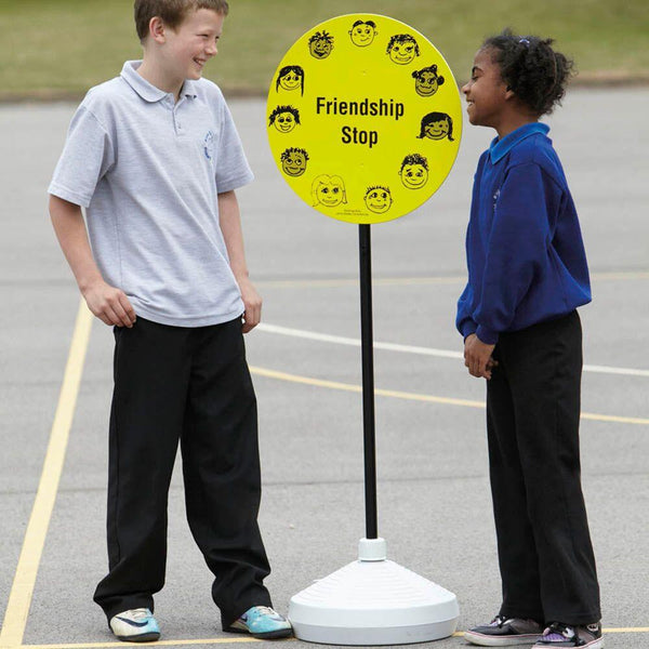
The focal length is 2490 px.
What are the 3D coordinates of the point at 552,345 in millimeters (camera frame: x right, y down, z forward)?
(697, 65, 7621)

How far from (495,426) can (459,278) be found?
1491cm

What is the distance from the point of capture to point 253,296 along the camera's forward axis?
27.9 feet

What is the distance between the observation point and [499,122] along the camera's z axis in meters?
7.67

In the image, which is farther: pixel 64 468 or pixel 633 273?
pixel 633 273

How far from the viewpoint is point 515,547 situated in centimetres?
803

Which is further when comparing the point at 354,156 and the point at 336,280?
the point at 336,280

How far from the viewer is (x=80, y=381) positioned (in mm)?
16449

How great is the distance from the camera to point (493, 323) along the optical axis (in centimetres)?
754

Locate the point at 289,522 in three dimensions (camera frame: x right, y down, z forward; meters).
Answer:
(-0.15, 0.87, 10.92)

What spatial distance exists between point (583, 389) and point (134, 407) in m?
7.63

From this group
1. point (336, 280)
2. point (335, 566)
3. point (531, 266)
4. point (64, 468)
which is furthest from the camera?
point (336, 280)

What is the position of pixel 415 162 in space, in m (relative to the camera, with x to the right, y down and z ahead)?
(0.30, -0.53, 8.23)

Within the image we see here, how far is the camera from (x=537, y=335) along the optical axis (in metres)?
7.63

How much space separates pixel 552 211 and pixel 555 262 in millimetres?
170

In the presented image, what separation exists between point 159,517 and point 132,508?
0.09 m

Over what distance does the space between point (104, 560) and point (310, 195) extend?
233 centimetres

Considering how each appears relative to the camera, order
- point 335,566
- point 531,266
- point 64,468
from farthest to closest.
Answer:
point 64,468, point 335,566, point 531,266

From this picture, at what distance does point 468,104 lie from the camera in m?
7.76

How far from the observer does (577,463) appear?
779 centimetres

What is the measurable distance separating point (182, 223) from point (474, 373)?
1.08 m

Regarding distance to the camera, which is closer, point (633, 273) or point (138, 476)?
point (138, 476)

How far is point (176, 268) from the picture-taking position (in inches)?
317
